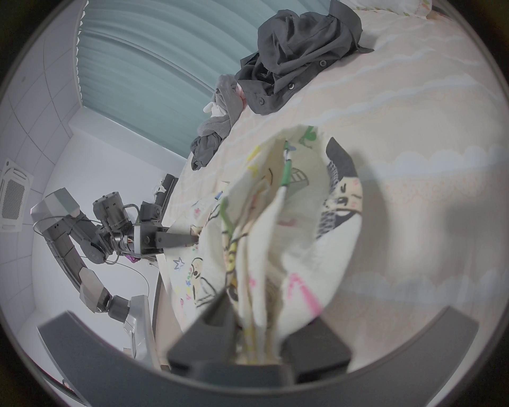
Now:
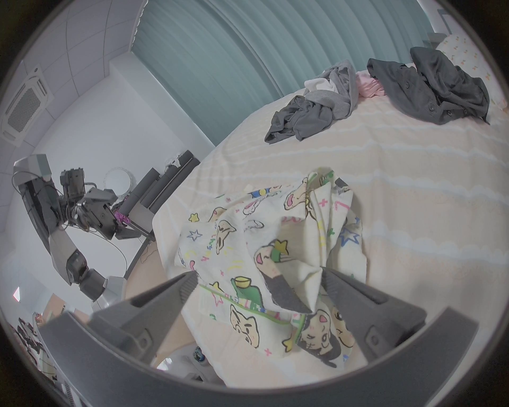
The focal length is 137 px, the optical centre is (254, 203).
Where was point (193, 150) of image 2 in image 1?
[172, 171]
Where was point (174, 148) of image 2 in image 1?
[154, 176]
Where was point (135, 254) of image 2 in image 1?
[156, 280]
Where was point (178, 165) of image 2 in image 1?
[164, 190]
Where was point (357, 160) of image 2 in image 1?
[212, 184]
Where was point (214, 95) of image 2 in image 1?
[169, 119]
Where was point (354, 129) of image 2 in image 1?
[224, 149]
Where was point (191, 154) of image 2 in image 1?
[171, 176]
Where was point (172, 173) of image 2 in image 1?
[162, 199]
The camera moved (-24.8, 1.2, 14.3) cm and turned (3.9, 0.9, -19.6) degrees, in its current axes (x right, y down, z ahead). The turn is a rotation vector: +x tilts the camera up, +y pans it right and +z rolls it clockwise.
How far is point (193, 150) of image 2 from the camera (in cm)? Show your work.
Same point in image 1: (172, 171)
Lens distortion: too large to triangulate
Depth by eye ≈ 230.7 cm
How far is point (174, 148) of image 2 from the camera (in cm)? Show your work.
Same point in image 1: (154, 176)
Lens distortion: too large to triangulate
Depth by eye ≈ 210.9 cm
